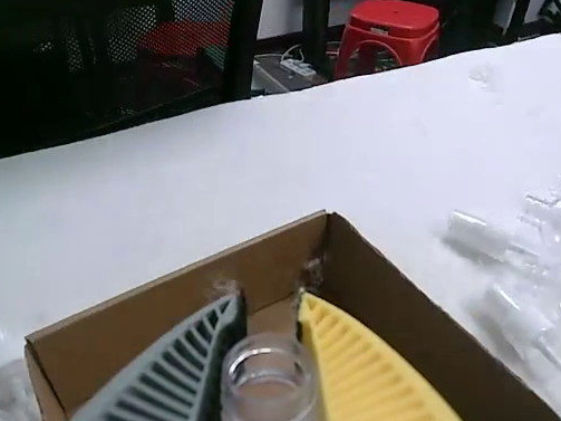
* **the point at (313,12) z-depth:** 224 centimeters.
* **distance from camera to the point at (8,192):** 39 centimeters.
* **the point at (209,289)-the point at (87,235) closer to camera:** The point at (209,289).
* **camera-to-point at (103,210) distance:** 38 centimeters.
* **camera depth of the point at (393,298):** 27 centimeters.
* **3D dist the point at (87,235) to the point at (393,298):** 22 centimeters.
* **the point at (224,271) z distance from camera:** 27 centimeters.
